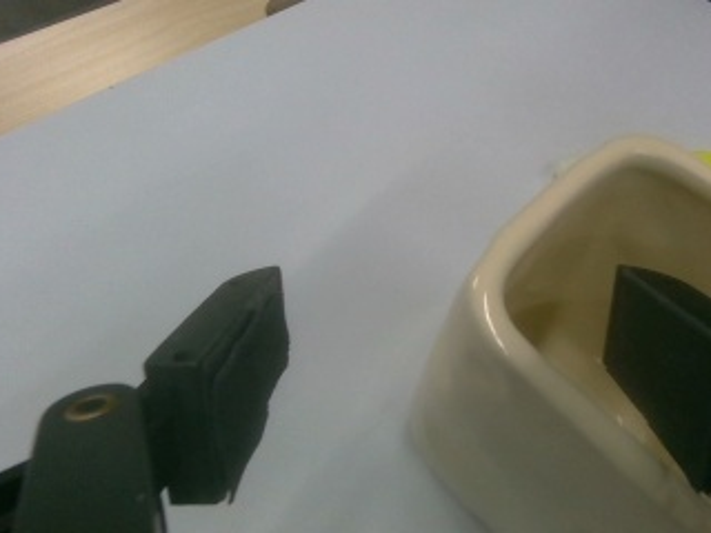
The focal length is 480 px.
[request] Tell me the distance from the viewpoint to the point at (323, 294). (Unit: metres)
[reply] About 0.212 m.
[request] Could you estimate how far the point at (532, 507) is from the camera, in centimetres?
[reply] About 11.5 cm.
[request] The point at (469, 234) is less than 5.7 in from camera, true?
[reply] No.
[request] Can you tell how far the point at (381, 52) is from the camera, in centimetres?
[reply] About 30.4 cm.
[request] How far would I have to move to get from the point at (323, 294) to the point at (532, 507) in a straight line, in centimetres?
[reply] About 12.3 cm.
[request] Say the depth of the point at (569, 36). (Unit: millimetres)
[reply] About 327 mm.
